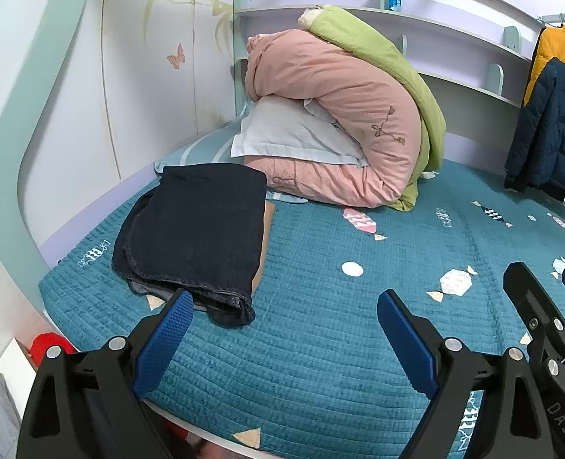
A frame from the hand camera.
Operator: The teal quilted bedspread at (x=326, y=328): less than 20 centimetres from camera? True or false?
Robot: false
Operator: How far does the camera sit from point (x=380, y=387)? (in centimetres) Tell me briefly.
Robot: 27.1 centimetres, roughly.
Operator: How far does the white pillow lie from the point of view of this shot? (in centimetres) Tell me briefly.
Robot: Somewhere near 59.4 centimetres.
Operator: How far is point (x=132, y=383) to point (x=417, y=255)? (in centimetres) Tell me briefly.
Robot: About 55.0 centimetres apart.
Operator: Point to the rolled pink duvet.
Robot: (x=384, y=113)
